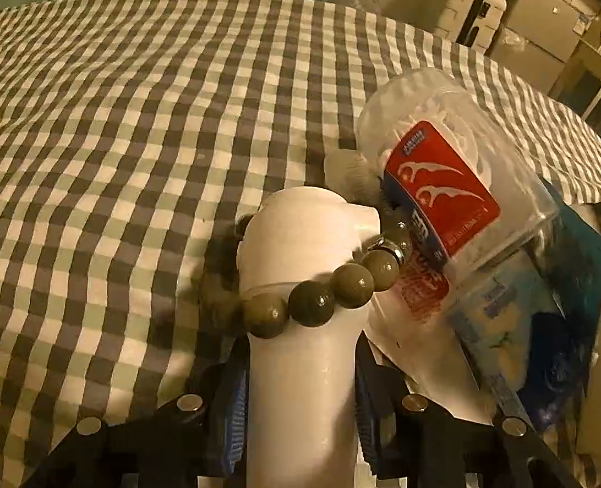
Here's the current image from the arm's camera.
In this image, which is closer: the spot at pixel (430, 196) or the spot at pixel (321, 227)?
Answer:
The spot at pixel (321, 227).
How far off is the spot at pixel (587, 306) from the spot at pixel (472, 118) (inches)?
Answer:
Approx. 3.6 inches.
The spot at pixel (221, 225) is how far from the camera (inches)?
Answer:
Approx. 5.4 inches.
From the camera, how far is the spot at pixel (413, 312) (inches)?
Answer:
Approx. 5.1 inches.
